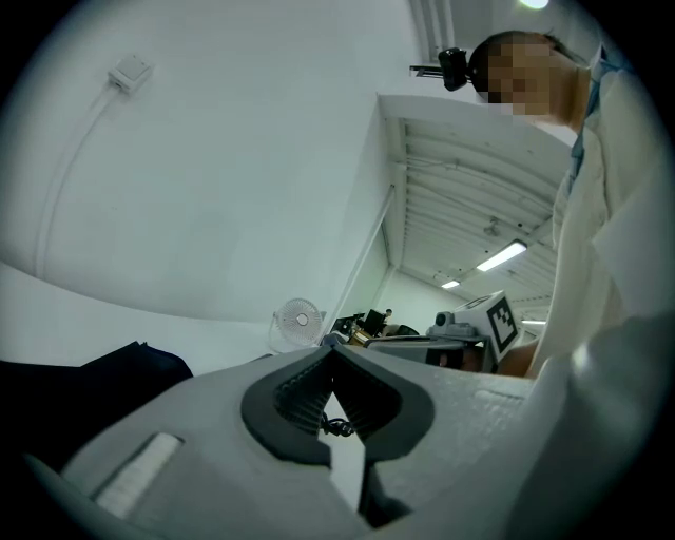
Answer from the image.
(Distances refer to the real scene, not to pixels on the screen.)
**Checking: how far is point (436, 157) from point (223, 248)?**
I get 204.1 cm.

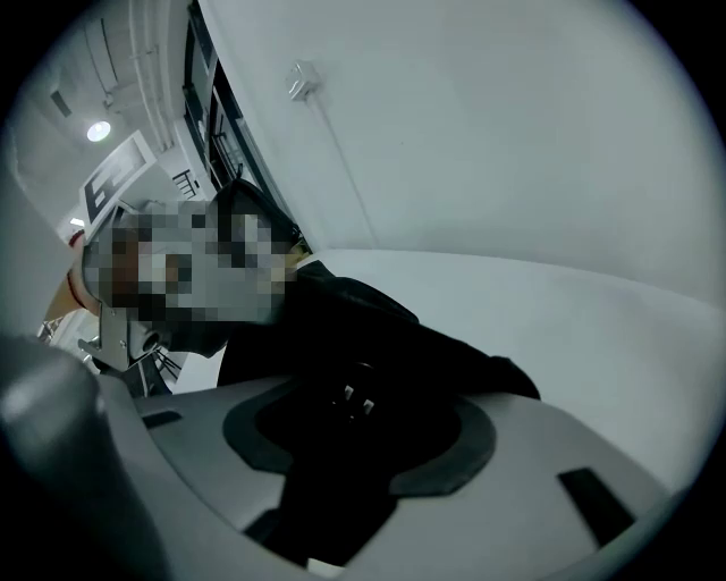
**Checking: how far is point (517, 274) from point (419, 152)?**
I get 26.9 cm.

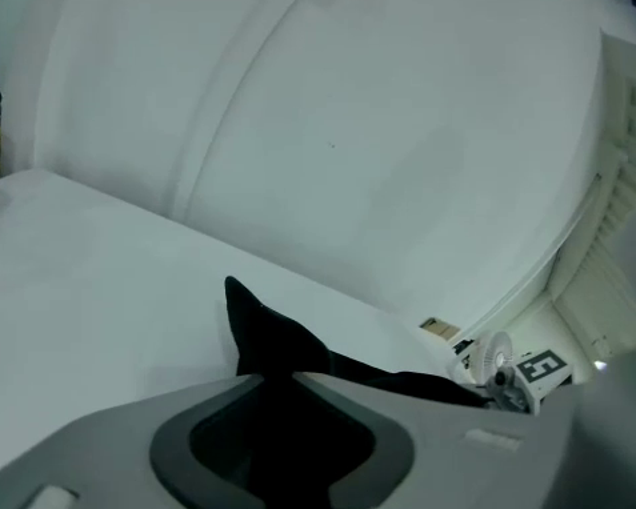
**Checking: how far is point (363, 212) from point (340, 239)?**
I get 7.2 cm.

